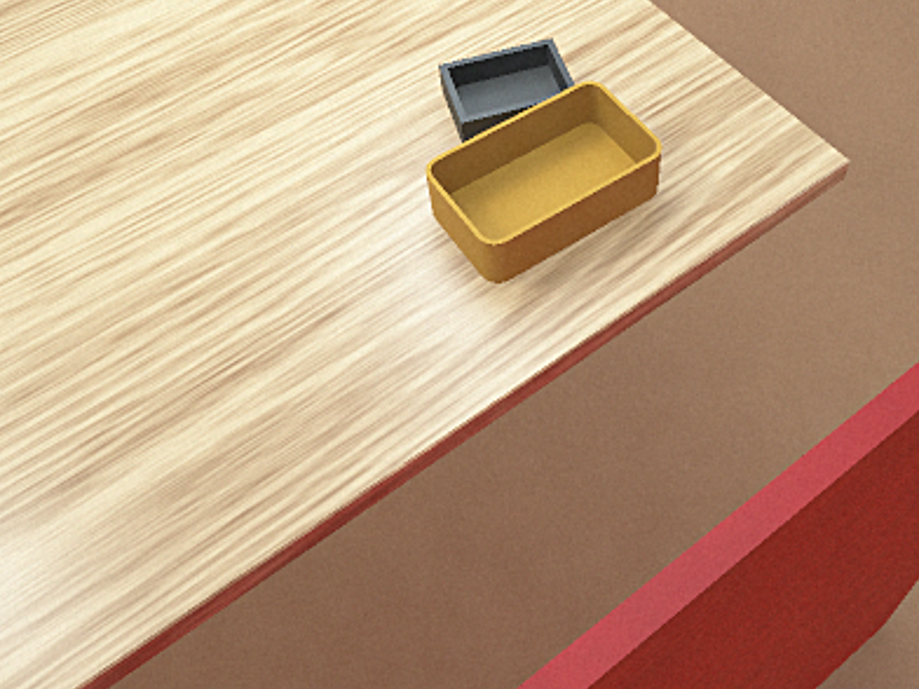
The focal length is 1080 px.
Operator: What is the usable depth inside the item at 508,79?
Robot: 29 millimeters
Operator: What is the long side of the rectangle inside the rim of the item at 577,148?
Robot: 184 millimeters
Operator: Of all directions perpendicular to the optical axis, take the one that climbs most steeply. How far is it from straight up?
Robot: 58°
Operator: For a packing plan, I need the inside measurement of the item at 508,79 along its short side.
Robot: 68 millimeters
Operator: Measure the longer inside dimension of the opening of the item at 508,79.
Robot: 104 millimeters
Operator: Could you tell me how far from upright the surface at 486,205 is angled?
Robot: 90°
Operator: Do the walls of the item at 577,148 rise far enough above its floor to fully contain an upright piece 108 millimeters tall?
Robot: no
